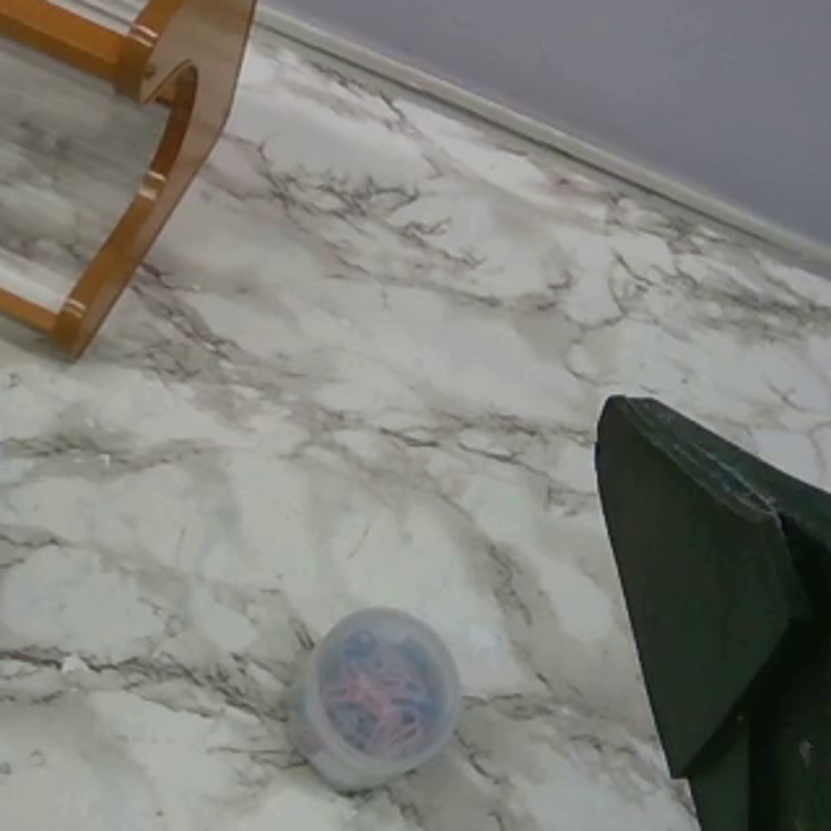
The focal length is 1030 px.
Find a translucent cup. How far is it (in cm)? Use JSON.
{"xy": [375, 694], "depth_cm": 38.9}
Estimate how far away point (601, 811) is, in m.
0.430
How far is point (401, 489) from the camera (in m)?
0.494
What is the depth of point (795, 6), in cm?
56.9
